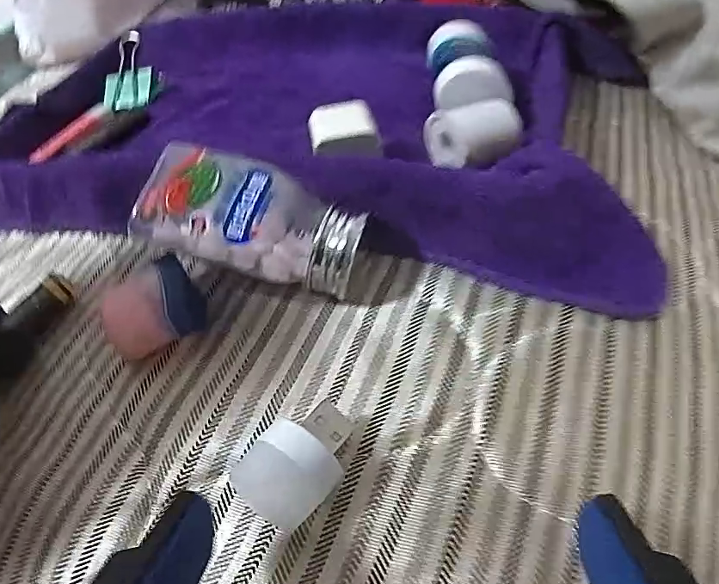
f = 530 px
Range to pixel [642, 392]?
0.145 m
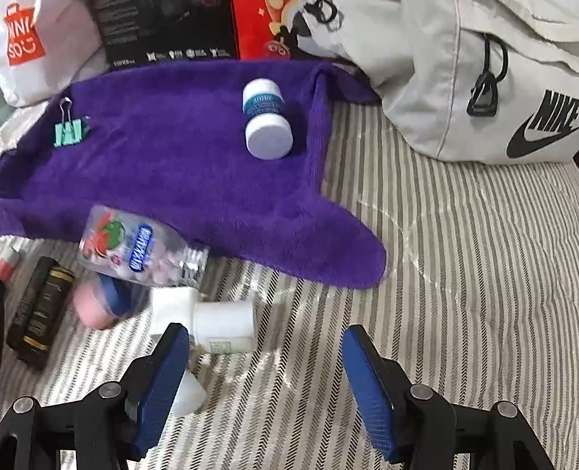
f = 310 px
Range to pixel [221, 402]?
0.150 m
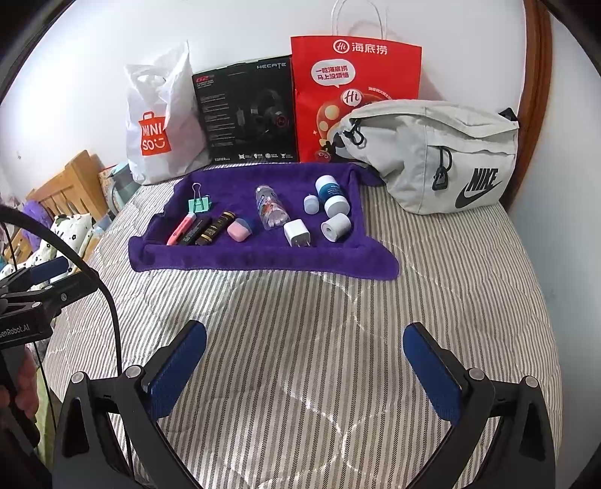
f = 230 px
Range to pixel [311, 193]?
0.391 m
